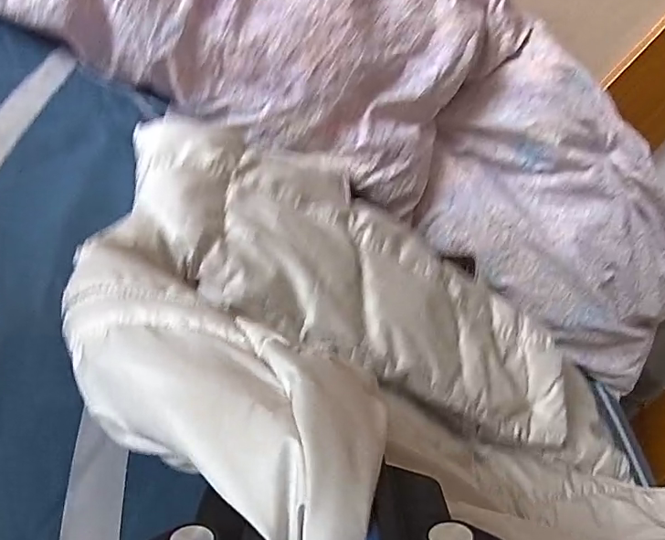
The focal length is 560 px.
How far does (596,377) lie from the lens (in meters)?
0.857

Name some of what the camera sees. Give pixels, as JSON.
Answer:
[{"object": "cream jacket", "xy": [327, 316]}]

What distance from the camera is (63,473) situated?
0.222 meters

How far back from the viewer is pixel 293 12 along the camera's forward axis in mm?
507

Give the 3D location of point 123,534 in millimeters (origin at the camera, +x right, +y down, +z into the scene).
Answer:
(-93, 118, 219)

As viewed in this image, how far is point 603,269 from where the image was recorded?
0.724 meters

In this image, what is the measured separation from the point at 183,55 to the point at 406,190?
28.4cm

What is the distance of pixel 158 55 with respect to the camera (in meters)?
0.477

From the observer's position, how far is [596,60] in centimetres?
72.3

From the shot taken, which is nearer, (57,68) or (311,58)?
(57,68)

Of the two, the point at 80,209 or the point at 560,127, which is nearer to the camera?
the point at 80,209

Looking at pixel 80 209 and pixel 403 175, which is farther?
pixel 403 175

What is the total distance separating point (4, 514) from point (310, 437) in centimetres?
17.3

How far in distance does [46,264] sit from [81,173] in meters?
0.103

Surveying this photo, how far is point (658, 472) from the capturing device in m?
1.554

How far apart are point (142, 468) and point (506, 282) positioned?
56.2 cm

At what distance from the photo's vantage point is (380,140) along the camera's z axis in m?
0.587

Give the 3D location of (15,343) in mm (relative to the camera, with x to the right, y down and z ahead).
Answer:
(-159, 36, 249)
